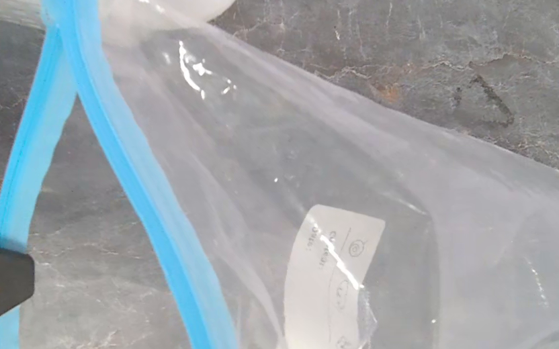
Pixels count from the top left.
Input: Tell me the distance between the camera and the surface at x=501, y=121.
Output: It's roughly 34.4 centimetres from the lens.
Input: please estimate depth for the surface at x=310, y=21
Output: Its depth is about 30.8 centimetres.
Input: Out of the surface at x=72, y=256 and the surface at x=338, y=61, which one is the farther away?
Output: The surface at x=338, y=61 is the farther one.
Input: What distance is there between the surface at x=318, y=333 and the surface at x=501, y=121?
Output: About 19.4 centimetres, straight-line.
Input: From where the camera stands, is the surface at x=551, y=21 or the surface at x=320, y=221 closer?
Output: The surface at x=320, y=221 is closer to the camera.
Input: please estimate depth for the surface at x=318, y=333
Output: Looks like 26.5 centimetres.
